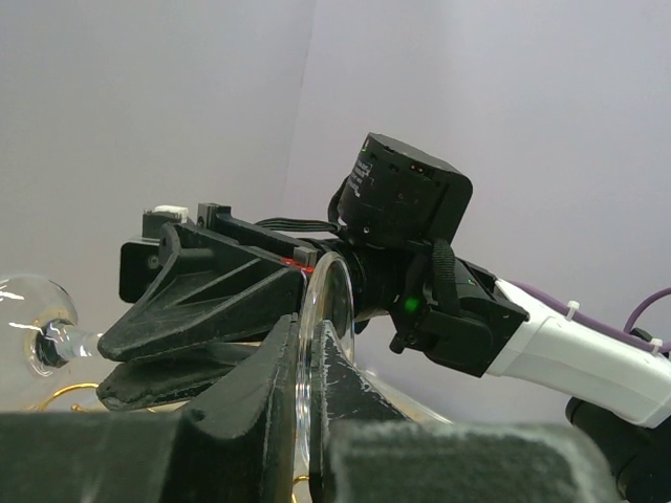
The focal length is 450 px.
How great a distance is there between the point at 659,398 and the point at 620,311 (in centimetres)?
43.1

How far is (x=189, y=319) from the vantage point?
0.542 feet

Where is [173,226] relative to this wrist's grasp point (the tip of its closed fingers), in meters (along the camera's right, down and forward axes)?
(-0.077, -0.039, 0.091)

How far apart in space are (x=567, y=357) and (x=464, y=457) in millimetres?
338

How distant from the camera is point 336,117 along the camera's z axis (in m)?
0.902

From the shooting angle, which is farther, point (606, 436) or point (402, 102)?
point (402, 102)

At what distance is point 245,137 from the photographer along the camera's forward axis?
0.821 meters

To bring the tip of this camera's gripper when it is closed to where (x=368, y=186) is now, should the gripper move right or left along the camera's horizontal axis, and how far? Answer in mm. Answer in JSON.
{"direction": "right", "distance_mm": 28}

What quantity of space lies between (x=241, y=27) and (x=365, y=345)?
0.677m

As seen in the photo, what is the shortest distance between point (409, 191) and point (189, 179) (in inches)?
22.59

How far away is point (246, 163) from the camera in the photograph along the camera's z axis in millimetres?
855

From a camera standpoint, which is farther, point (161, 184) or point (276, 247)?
point (161, 184)

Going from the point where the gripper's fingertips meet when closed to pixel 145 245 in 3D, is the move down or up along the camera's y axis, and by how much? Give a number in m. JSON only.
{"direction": "up", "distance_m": 0.029}

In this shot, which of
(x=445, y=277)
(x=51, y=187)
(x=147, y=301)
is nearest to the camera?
(x=147, y=301)

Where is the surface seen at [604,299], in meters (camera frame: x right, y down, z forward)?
(0.441, 0.078, 0.736)

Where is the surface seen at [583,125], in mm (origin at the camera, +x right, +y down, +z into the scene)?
(378, -193, 686)

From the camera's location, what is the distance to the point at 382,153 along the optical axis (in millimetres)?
250

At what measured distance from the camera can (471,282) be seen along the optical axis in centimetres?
29.7

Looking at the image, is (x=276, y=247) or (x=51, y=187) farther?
(x=51, y=187)

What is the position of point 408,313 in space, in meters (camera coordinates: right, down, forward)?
(0.046, 0.040, 0.287)

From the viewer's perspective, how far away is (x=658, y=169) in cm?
65.1

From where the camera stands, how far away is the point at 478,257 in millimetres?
825

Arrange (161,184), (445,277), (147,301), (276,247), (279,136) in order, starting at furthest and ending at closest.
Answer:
1. (279,136)
2. (161,184)
3. (445,277)
4. (276,247)
5. (147,301)

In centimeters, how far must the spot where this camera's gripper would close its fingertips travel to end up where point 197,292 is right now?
5.9

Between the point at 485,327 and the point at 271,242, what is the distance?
0.483 feet

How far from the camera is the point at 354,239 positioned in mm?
268

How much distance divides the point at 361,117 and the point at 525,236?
1.231 feet
